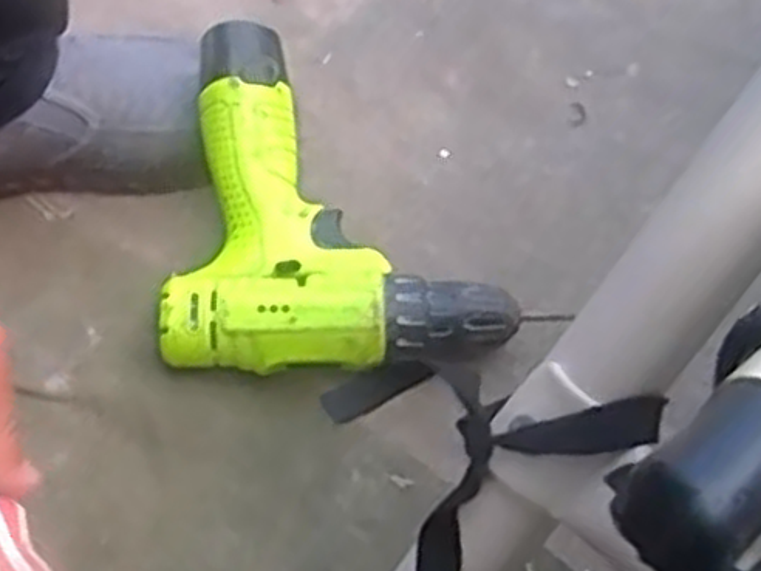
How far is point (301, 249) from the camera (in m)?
0.523
